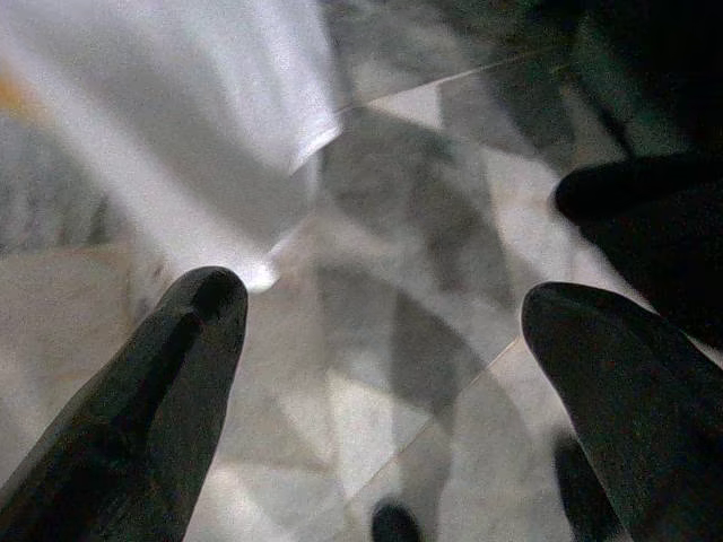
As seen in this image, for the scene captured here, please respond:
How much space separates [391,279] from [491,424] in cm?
26.0

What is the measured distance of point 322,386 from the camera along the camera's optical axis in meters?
0.677

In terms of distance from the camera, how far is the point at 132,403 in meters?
0.059

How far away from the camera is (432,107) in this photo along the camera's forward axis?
2.689 ft

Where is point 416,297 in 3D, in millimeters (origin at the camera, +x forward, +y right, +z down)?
(708, 83, 40)

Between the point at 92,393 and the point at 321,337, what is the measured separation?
63.8cm

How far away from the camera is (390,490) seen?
25.34 inches

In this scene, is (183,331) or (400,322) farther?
(400,322)

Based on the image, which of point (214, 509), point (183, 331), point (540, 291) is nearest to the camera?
point (183, 331)

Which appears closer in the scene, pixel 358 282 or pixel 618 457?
pixel 618 457

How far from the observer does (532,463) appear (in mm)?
653

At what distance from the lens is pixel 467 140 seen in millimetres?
804

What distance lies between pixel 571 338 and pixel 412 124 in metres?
0.774

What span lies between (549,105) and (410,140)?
27.4cm

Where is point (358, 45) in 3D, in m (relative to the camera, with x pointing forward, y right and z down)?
(0.846, -0.007, -0.422)

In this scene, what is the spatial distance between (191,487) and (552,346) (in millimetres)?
73

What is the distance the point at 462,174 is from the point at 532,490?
1.649 ft

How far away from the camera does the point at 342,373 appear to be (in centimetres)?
68.1

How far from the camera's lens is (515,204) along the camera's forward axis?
765 millimetres

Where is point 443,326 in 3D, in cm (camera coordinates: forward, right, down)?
(69.8, 12.4, 8.4)

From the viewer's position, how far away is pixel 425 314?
70.3 centimetres

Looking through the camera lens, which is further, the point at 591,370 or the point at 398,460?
the point at 398,460

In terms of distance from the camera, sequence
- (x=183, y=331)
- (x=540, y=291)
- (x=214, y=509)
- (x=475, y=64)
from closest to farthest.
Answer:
1. (x=183, y=331)
2. (x=540, y=291)
3. (x=214, y=509)
4. (x=475, y=64)
